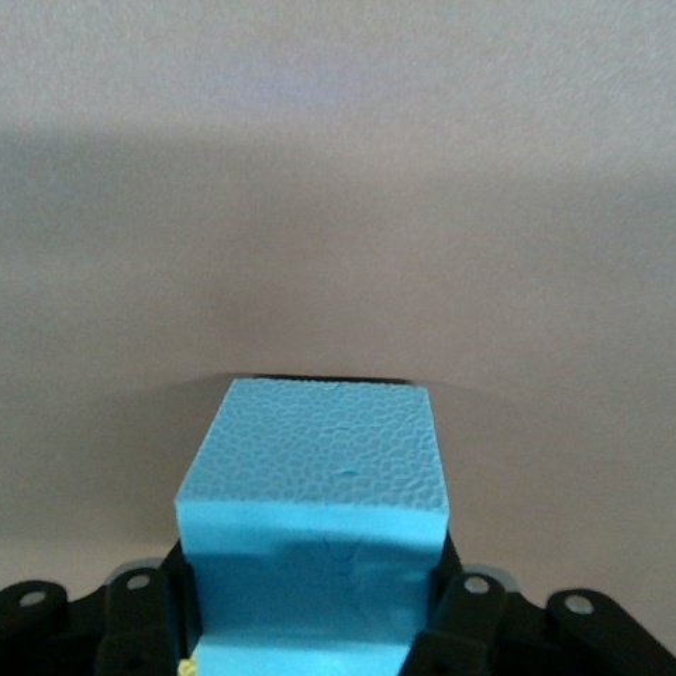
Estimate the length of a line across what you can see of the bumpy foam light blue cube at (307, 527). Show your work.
Real span: about 5.8 cm
Endpoints: (179, 527), (447, 527)
Span in pixels = 447 - 179 = 268 px
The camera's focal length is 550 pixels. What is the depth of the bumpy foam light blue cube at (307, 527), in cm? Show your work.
Distance = focal length * real span / span in pixels = 550 * 5.8 / 268 = 11.9 cm
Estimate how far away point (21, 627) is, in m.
0.098
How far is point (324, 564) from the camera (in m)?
0.120
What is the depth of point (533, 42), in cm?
13.3
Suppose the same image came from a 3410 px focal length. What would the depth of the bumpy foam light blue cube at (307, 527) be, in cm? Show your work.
Distance = focal length * real span / span in pixels = 3410 * 5.8 / 268 = 73.8 cm
